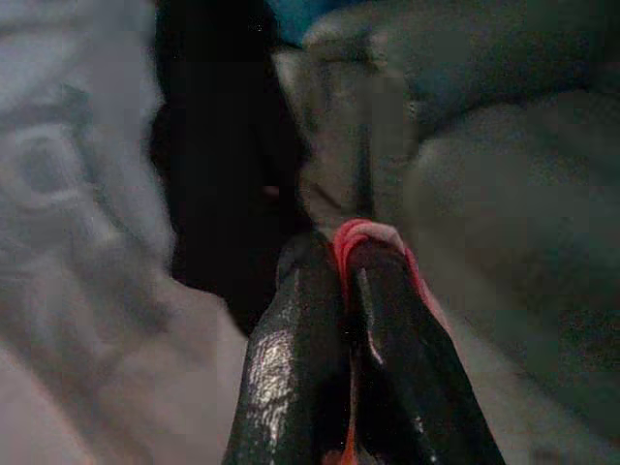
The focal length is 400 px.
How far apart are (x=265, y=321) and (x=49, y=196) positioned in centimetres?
32.8

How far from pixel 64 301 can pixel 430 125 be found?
1.912 feet

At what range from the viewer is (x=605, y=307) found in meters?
0.474

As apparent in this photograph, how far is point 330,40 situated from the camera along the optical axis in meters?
0.821

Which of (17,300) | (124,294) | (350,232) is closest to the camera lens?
(350,232)

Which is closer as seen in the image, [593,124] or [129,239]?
[129,239]

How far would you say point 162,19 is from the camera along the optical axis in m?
0.301

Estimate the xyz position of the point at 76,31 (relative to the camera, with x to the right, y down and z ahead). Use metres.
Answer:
(-0.213, -0.185, 0.354)

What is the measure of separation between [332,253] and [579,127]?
87.2 cm

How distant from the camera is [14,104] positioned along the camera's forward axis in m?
0.294

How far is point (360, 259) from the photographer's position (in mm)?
76

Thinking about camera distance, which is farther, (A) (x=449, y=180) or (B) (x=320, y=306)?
(A) (x=449, y=180)

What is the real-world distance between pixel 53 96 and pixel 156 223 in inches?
5.94

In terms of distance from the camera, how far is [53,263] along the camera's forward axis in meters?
0.319

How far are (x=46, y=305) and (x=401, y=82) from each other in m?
0.595

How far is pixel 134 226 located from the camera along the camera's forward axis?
0.404 meters

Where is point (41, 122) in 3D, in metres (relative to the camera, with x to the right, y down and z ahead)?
(-0.217, -0.091, 0.315)

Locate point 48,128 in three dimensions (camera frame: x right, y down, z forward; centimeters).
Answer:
(-21.6, -8.8, 32.1)

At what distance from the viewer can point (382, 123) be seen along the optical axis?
789mm

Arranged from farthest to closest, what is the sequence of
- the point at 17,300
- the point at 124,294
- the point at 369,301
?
1. the point at 124,294
2. the point at 17,300
3. the point at 369,301

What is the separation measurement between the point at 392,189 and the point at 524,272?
1.147 ft

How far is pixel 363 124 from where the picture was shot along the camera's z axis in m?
0.865

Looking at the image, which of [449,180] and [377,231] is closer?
[377,231]
